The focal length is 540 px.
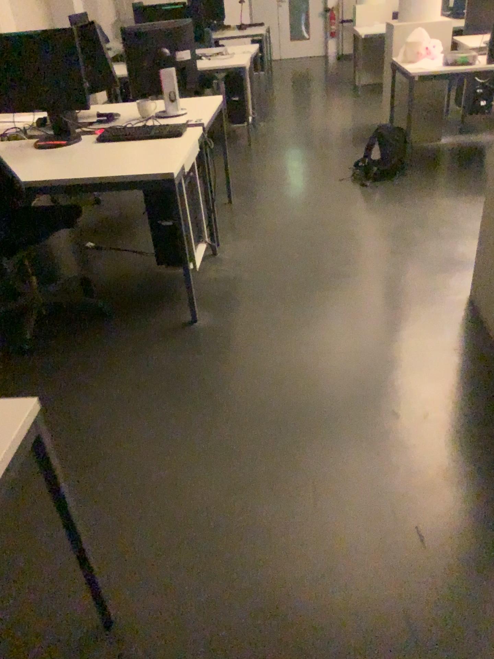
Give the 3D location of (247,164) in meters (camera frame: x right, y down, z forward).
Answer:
(0.01, -1.38, 4.76)

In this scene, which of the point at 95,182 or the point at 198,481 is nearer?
the point at 198,481

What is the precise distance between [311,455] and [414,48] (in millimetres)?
3572

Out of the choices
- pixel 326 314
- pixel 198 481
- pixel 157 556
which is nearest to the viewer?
pixel 157 556

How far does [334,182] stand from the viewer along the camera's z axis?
4172mm

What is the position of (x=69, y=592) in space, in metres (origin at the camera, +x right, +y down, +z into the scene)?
(-0.48, 0.74, 1.48)

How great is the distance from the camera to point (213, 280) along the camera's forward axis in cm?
300

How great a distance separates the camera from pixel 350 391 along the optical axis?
210 cm

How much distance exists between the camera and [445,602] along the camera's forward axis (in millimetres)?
1373

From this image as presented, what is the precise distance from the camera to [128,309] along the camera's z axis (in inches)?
111

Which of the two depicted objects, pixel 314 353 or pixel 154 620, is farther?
pixel 314 353

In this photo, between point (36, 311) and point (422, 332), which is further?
point (36, 311)

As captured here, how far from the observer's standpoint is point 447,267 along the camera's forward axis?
2.88 metres

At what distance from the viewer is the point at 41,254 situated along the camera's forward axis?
3.37m

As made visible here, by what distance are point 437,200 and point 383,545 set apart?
2767mm

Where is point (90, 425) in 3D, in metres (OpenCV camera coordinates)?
(-0.59, 0.39, 2.06)

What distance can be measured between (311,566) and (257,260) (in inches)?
77.5

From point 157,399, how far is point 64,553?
70 cm

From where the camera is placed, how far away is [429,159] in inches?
176

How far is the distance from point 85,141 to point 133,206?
1244 millimetres

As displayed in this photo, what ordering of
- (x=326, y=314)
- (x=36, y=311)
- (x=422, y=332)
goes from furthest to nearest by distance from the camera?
(x=36, y=311), (x=326, y=314), (x=422, y=332)

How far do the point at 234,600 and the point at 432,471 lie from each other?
0.74 m

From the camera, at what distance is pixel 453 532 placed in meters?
1.53
